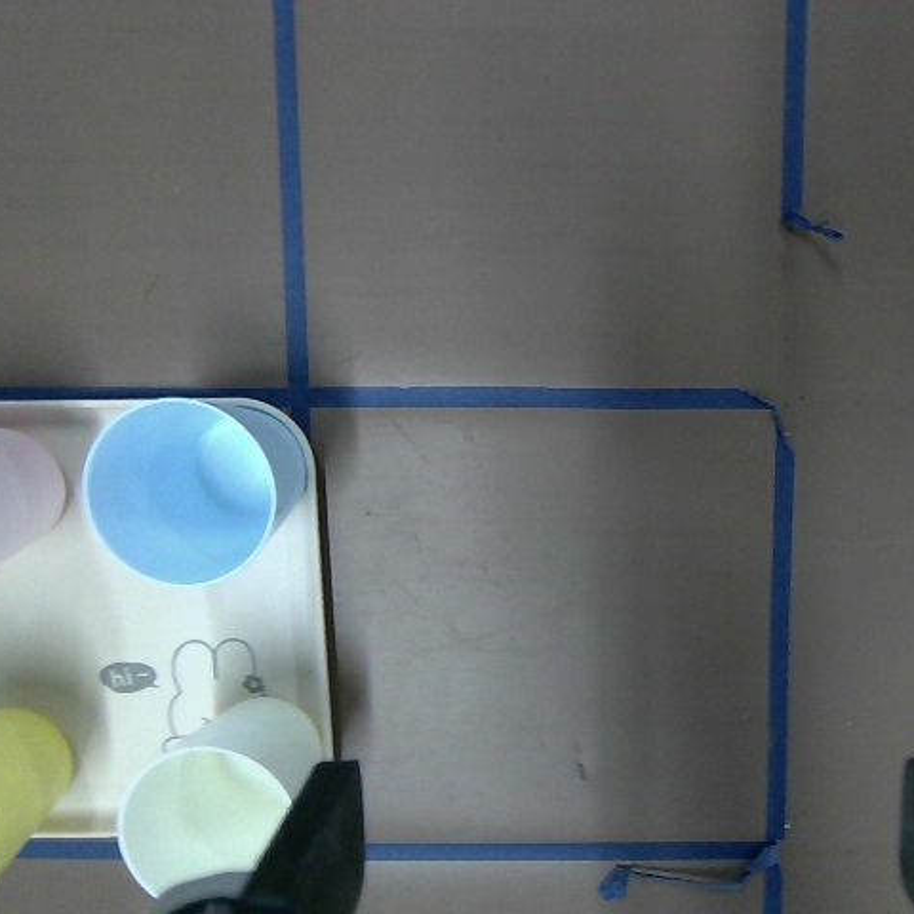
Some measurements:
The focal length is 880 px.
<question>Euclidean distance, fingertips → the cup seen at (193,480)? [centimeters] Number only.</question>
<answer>33.4</answer>
